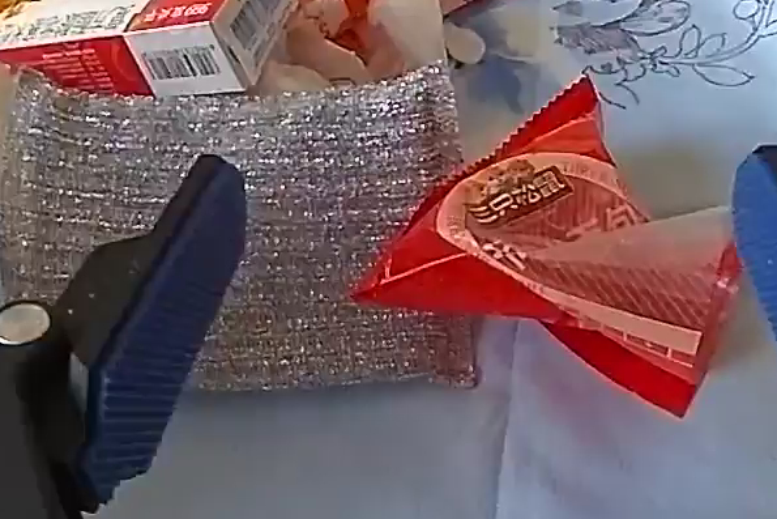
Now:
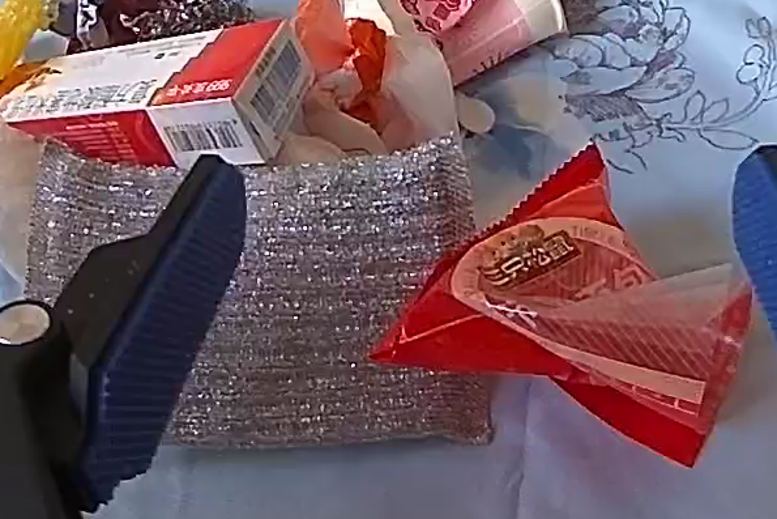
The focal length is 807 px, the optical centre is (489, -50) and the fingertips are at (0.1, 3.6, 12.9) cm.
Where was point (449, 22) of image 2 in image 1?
out of view
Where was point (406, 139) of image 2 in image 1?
[393, 67]
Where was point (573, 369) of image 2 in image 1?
[561, 313]
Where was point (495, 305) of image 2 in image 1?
[482, 244]
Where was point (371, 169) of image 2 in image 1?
[355, 99]
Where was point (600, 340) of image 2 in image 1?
[589, 284]
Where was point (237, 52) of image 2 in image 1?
out of view
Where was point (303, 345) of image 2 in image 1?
[282, 283]
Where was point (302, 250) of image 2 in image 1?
[282, 184]
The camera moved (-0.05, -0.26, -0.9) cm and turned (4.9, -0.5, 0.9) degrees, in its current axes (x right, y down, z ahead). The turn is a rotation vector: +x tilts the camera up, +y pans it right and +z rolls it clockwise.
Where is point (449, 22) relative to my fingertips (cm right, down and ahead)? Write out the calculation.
In image 1: out of view, so can't triangulate
Depth by eye ≈ 32.0 cm
Right of the camera = (x - centre x) · depth / focal length = (449 - 489) · 32.0 / 807 = -1.6 cm
Down from the camera = (y - centre y) · depth / focal length = (22 - (-50)) · 32.0 / 807 = 2.9 cm
Offset = (right, down, depth) - fingertips = (-1.6, 2.9, 32.0) - (0.1, 3.6, 12.9) = (-1.7, -0.7, 19.1) cm
Would closing now pinch that exact spot? no
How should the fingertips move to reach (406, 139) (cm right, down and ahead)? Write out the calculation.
In image 1: (393, 67)
Lens distortion: small
Corrected for the turn = (393, 67) rotated by (-4.9, 0.5, -0.9) degrees = (401, 140)
Parallax in x = 401 - 406 = -5 px, too small to triangulate
Depth by eye ≈ 25.9 cm
Right of the camera = (x - centre x) · depth / focal length = (406 - 489) · 25.9 / 807 = -2.7 cm
Down from the camera = (y - centre y) · depth / focal length = (139 - (-50)) · 25.9 / 807 = 6.1 cm
Offset = (right, down, depth) - fingertips = (-2.7, 6.1, 25.9) - (0.1, 3.6, 12.9) = (-2.8, 2.5, 13.0) cm
Would closing now pinch that exact spot? no
